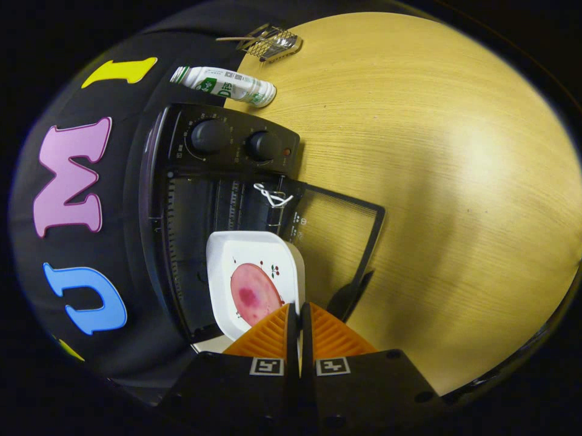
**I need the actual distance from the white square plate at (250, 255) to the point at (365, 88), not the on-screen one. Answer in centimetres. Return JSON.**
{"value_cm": 28.0}

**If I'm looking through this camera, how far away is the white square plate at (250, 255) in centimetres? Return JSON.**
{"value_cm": 20.8}

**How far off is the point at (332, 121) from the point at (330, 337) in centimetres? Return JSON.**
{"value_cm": 27.1}

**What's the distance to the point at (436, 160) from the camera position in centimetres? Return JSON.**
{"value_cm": 15.8}

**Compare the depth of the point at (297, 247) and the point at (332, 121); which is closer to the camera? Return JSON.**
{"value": "point at (332, 121)"}

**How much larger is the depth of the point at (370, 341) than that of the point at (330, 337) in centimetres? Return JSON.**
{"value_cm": 13.1}

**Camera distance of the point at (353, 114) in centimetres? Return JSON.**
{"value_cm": 21.3}

